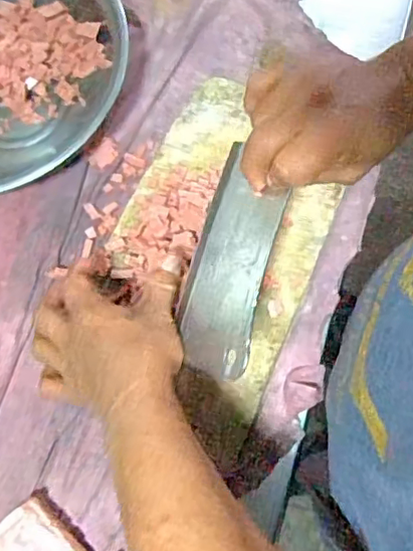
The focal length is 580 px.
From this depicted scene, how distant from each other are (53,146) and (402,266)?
40.6 centimetres

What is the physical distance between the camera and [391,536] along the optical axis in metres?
0.32

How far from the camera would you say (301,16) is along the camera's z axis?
63.5cm

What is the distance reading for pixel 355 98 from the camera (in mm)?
359

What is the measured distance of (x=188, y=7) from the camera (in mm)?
643

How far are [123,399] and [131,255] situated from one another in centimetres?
18.1

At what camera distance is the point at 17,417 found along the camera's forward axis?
57.1cm

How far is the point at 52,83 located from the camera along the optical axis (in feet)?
2.04

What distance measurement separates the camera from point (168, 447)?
0.37 m

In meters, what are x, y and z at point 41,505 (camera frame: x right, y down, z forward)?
(-0.137, 0.190, 0.539)

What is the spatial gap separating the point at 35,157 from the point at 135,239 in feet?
0.53

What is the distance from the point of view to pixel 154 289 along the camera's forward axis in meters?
0.46

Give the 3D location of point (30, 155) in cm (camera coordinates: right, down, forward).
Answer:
(-18.4, -13.0, 62.0)

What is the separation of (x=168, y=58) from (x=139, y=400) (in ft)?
1.32

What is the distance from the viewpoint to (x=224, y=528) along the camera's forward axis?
0.34m

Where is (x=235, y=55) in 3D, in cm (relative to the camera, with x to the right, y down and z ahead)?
(3.3, -24.8, 62.7)
